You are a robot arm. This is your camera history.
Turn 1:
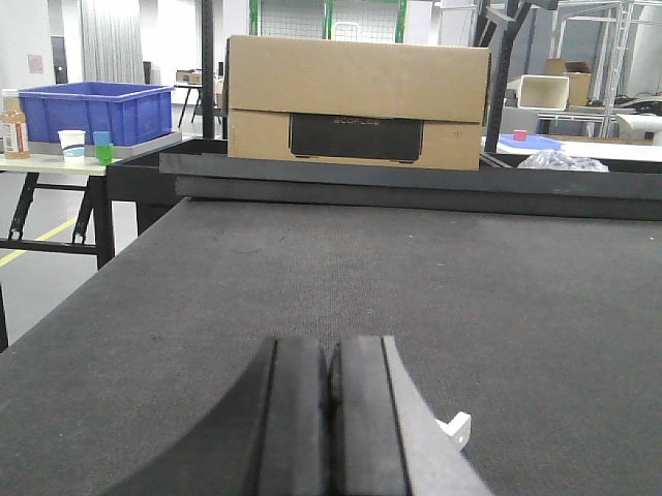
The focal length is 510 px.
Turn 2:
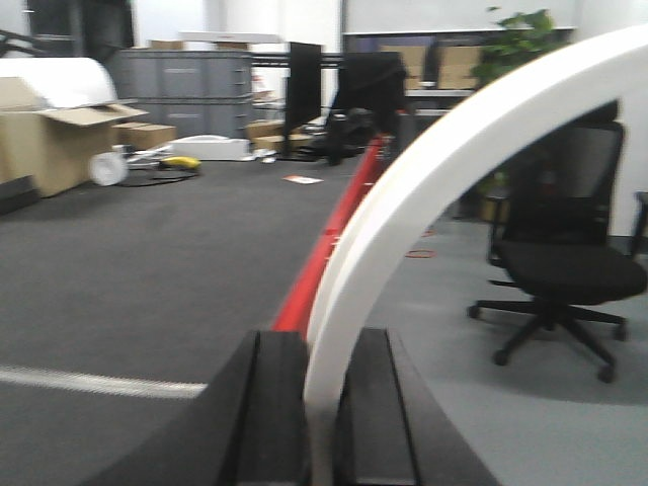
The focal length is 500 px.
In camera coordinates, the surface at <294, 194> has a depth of 1443 millimetres.
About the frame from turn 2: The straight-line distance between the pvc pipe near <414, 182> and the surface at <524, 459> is 2316 millimetres.
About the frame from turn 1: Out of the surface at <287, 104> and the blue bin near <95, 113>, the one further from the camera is the blue bin near <95, 113>.
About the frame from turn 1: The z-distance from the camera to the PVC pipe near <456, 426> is 333 millimetres.
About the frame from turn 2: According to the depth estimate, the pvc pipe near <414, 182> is 84 millimetres from the camera.
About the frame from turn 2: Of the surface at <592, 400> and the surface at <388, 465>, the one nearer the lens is the surface at <388, 465>.
